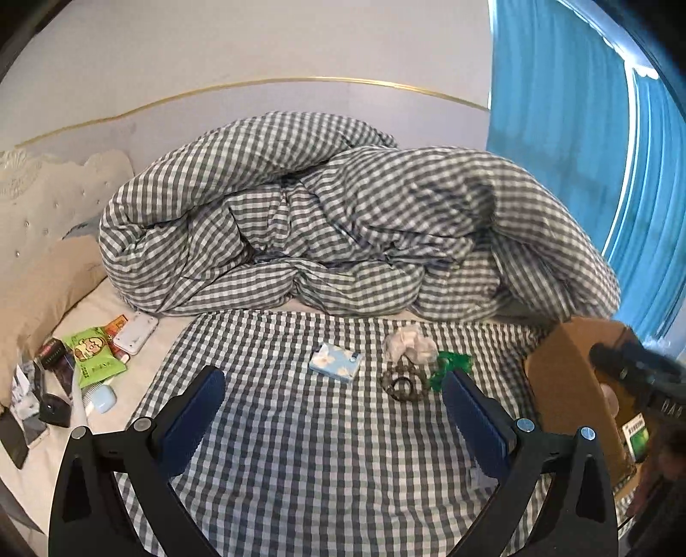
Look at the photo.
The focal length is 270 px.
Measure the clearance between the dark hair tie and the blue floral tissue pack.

4 cm

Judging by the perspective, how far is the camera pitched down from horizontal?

32°

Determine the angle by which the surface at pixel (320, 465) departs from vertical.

90°

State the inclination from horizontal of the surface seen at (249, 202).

77°

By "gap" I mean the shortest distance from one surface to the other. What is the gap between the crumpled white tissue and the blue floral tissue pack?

5 cm

